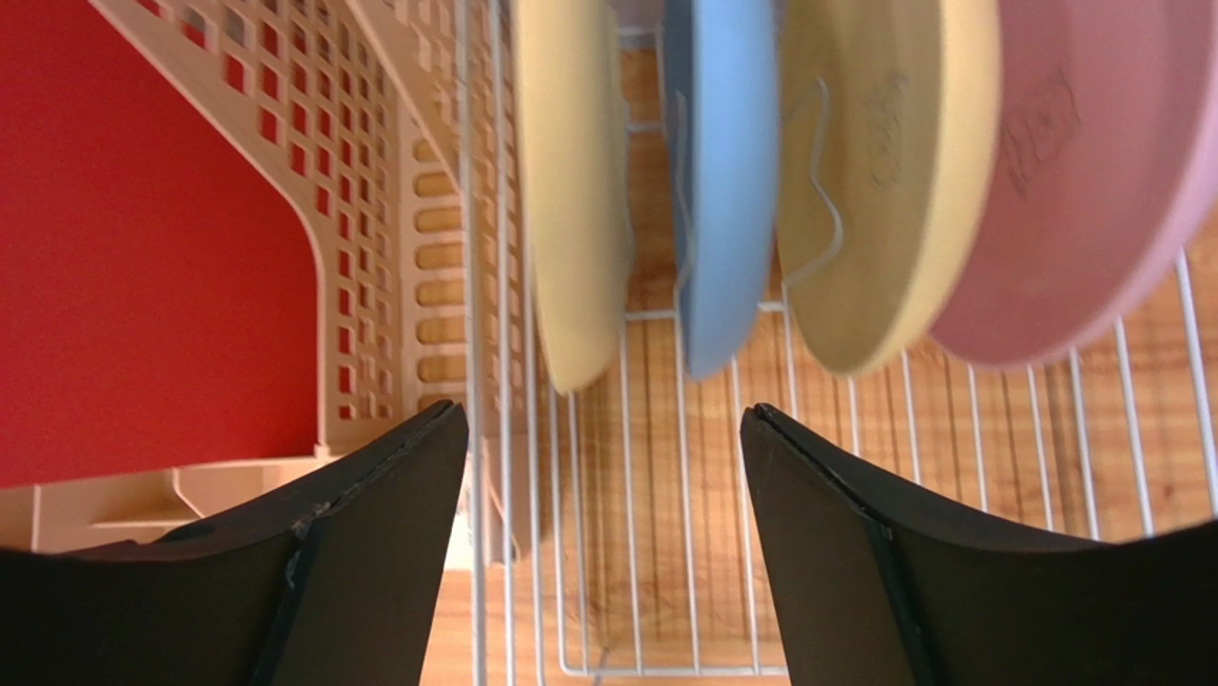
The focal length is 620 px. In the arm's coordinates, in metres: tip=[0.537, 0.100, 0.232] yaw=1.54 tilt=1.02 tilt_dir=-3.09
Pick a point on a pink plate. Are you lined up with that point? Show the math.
Pink plate: pixel (1105, 172)
Spot straight below the gripper: (654, 417)
Offset right in the picture ≈ 0.170 m
Offset up in the picture ≈ 0.084 m
Picture right, in the arm's axes = (cos(yaw), sin(yaw)) = (cos(1.54), sin(1.54)) = (0.031, 1.000)
Picture up, in the arm's axes = (-sin(yaw), cos(yaw)) = (-1.000, 0.031)
Move = offset right × picture right + offset up × picture up = 0.170 × (0.031, 1.000) + 0.084 × (-1.000, 0.031) = (-0.079, 0.173) m
Goal = tip + move = (0.537, 0.100) + (-0.079, 0.173) = (0.458, 0.273) m
Distance to move = √((-0.079)² + 0.173²) = 0.190 m
Lined up (within 0.02 m)? 0.190 ≥ 0.02, so no
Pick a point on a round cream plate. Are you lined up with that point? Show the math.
Round cream plate: pixel (889, 60)
Spot straight below the gripper: (654, 417)
Offset right in the picture ≈ 0.106 m
Offset up in the picture ≈ 0.141 m
Picture right, in the arm's axes = (cos(yaw), sin(yaw)) = (cos(1.54), sin(1.54)) = (0.031, 1.000)
Picture up, in the arm's axes = (-sin(yaw), cos(yaw)) = (-1.000, 0.031)
Move = offset right × picture right + offset up × picture up = 0.106 × (0.031, 1.000) + 0.141 × (-1.000, 0.031) = (-0.138, 0.110) m
Goal = tip + move = (0.537, 0.100) + (-0.138, 0.110) = (0.399, 0.210) m
Distance to move = √((-0.138)² + 0.110²) = 0.176 m
Lined up (within 0.02 m)? 0.176 ≥ 0.02, so no
